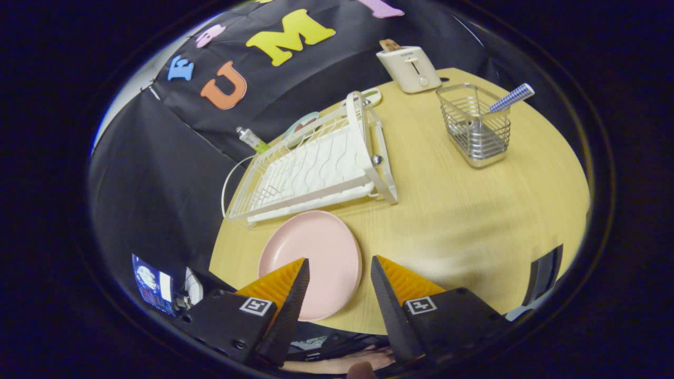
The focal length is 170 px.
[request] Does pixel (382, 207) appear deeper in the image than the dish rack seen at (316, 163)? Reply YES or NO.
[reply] NO
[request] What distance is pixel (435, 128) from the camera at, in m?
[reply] 0.26 metres
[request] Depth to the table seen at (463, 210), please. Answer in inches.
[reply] 6 inches
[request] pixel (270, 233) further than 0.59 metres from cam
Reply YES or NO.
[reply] NO
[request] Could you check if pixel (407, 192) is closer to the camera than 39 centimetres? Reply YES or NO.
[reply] YES
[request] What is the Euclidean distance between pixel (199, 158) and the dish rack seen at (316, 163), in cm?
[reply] 83 centimetres
